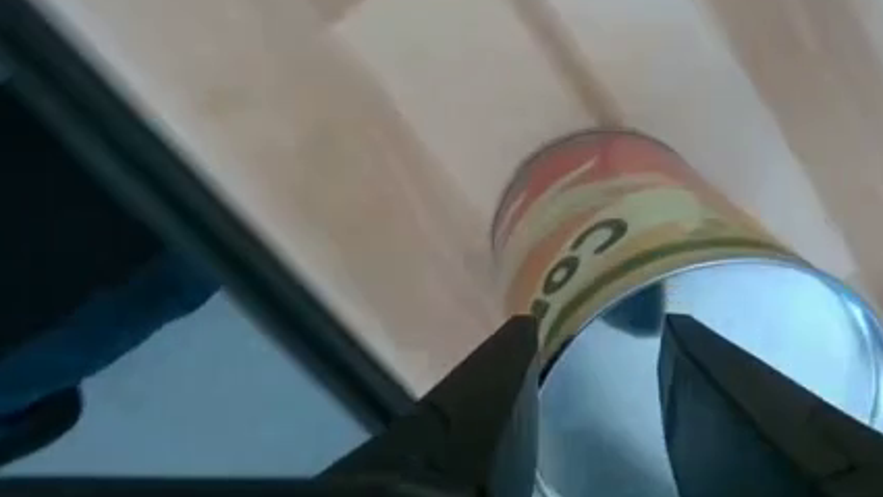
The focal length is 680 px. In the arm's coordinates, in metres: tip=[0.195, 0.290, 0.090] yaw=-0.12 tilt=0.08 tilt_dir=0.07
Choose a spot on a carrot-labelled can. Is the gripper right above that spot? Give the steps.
Carrot-labelled can: pixel (626, 246)
Spot straight below the gripper: (597, 331)
Gap right in the image: about 0.004 m
Gap up in the image: about 0.015 m
Image right, in the arm's axes = (cos(yaw), sin(yaw)) = (cos(-0.12), sin(-0.12)) = (0.993, -0.120)
Image up, in the arm's axes = (-sin(yaw), cos(yaw)) = (0.120, 0.993)
Move = gap right * image right + gap up * image up = 0.004 * (0.993, -0.120) + 0.015 * (0.120, 0.993) = (0.006, 0.014) m
New position = tip + move = (0.195, 0.290) + (0.006, 0.014) = (0.201, 0.304) m
Distance to move = sqrt(0.006^2 + 0.014^2) = 0.015 m
Lined up (within 0.02 m)? 0.015 < 0.02, so yes
